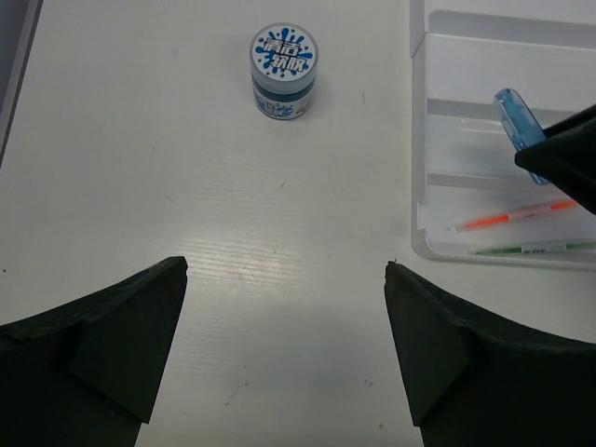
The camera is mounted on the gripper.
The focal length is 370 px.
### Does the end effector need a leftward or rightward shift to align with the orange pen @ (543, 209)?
right

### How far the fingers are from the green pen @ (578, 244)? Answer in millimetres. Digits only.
378

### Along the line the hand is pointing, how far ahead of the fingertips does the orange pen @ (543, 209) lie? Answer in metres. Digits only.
0.178

